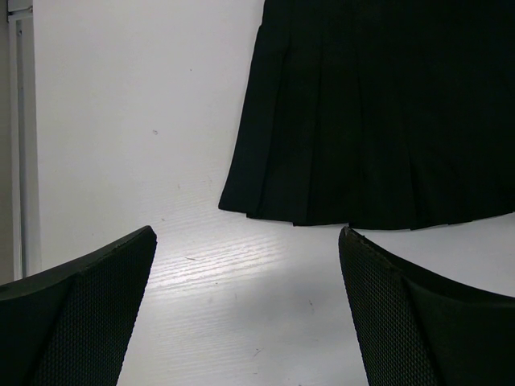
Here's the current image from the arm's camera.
Q1. Is the black pleated skirt at (378, 124) on the left or right of the gripper as seen in the photo?
A1. Right

Q2. How far does the hand have to reach forward to get level with the black pleated skirt at (378, 124)?
A2. 23.2 cm

